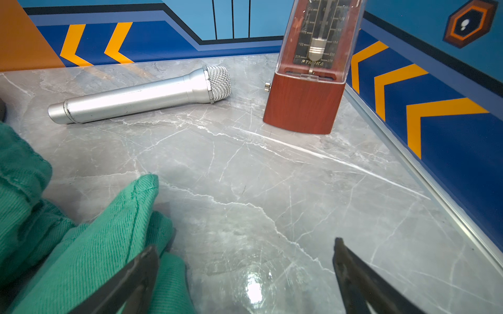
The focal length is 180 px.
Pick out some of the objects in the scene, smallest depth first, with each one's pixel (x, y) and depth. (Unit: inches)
- brown metronome: [306, 89]; 8.0 in
- silver microphone: [211, 84]; 9.6 in

